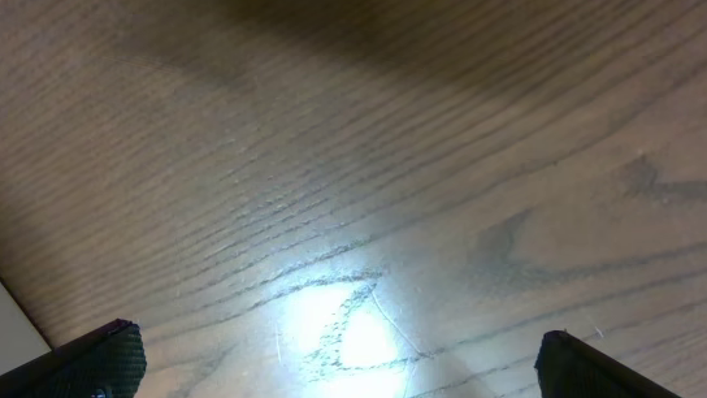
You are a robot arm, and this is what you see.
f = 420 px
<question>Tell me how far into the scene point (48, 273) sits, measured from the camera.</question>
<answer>198 millimetres</answer>
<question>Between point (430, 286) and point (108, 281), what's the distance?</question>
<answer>157 millimetres</answer>
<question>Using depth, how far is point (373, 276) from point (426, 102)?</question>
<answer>84 millimetres</answer>
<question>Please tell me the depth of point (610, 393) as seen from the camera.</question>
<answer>71 millimetres</answer>
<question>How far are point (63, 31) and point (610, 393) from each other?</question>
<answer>221 millimetres</answer>
